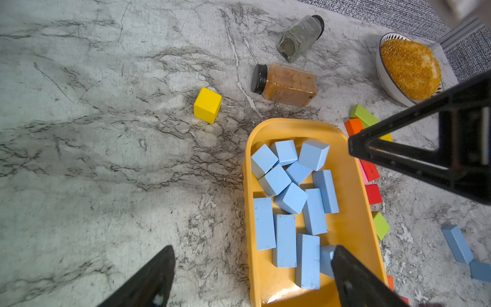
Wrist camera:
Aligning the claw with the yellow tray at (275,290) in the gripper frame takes 0.031 metres to the right and 0.152 metres down.
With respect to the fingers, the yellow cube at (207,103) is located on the left.
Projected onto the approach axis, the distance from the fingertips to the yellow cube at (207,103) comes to 0.174 metres.
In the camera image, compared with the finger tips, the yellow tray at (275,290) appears lower.
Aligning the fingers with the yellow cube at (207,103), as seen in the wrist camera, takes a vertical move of 0.043 metres up.
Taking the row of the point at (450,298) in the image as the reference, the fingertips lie above it.
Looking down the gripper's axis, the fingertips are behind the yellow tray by 0.060 metres.
